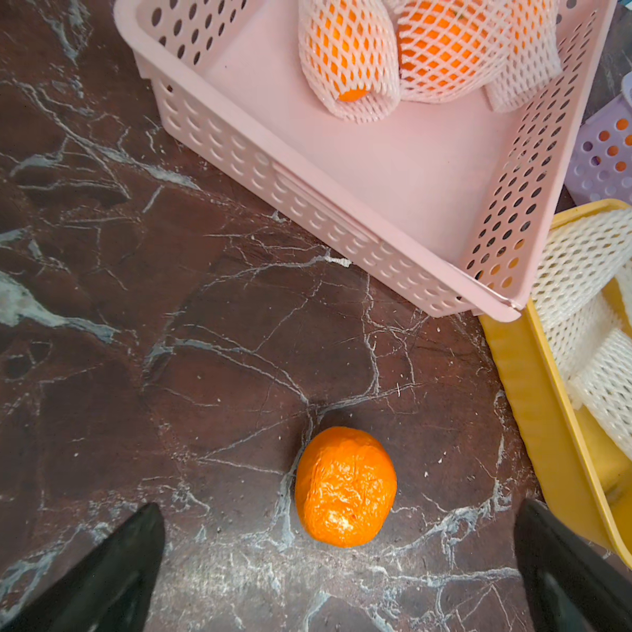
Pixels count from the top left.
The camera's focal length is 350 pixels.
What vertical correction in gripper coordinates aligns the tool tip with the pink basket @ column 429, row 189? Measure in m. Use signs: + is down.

-0.041

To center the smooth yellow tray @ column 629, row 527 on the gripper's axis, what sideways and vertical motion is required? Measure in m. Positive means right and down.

[+0.231, +0.179]

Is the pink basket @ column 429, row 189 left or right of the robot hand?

right

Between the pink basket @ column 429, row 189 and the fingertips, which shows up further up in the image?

The pink basket @ column 429, row 189

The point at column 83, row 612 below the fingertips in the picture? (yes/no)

Yes

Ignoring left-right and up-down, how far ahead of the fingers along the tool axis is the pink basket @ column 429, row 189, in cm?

25.4

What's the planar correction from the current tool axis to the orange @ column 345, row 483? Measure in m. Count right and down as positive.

[+0.004, +0.083]

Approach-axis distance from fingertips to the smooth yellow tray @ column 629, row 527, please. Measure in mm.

115

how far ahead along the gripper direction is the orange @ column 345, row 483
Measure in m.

0.077

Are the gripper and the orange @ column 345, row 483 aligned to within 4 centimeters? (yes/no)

No

